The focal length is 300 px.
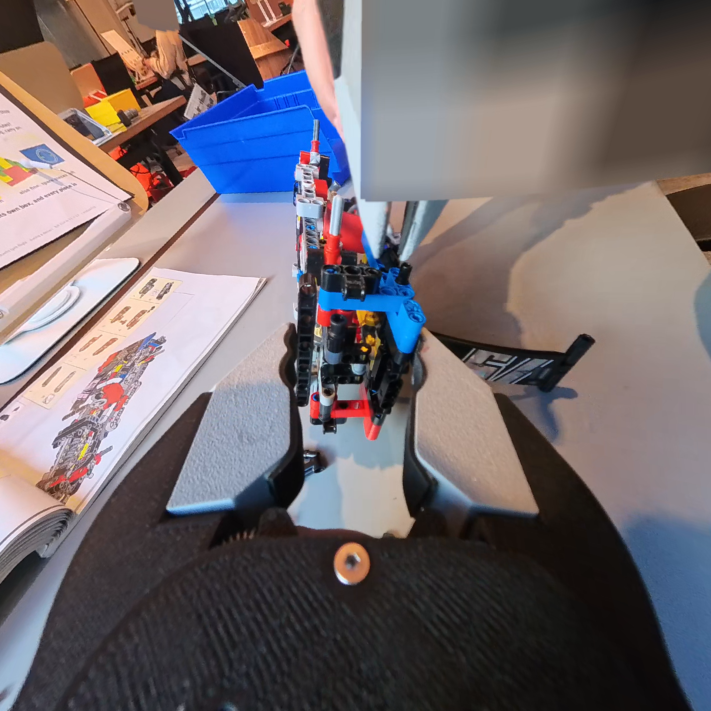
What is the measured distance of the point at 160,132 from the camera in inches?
70.91

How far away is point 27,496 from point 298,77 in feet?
2.177

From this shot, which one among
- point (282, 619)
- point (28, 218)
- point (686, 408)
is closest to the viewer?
point (282, 619)

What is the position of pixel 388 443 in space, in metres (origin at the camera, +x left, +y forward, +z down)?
(-0.020, 0.183, 0.054)

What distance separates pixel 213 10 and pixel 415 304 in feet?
22.478

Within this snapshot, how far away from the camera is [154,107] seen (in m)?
1.766

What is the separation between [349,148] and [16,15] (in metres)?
2.028

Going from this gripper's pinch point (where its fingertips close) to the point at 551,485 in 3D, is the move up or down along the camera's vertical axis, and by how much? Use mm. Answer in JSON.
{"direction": "down", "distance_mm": 44}

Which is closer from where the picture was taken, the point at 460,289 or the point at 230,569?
the point at 230,569

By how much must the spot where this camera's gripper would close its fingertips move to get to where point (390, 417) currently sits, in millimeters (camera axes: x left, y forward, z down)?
(-23, 41, 55)

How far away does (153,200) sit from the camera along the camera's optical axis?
2262mm

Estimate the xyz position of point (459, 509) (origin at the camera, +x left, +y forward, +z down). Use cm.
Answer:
(-2.2, 6.4, 3.3)

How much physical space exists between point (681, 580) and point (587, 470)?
0.046 meters

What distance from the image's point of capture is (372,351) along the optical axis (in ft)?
0.482

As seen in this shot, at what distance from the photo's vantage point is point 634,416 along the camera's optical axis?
158 millimetres

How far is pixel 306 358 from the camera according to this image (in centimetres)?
14.5

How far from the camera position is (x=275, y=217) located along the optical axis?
0.421 meters

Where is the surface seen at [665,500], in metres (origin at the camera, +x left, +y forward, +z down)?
(-0.139, 0.134, 0.065)

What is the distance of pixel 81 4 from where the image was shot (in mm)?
4748

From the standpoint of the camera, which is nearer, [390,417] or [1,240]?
[390,417]

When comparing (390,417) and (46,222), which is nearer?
(390,417)

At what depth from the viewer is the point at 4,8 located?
3.557 feet

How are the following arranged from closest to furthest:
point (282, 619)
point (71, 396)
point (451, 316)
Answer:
point (282, 619) < point (451, 316) < point (71, 396)

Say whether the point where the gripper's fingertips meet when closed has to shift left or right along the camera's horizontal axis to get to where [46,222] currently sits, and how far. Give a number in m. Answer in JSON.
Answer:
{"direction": "left", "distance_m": 0.337}

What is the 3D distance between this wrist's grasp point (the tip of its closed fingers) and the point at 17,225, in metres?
0.400

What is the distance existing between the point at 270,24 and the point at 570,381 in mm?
4060
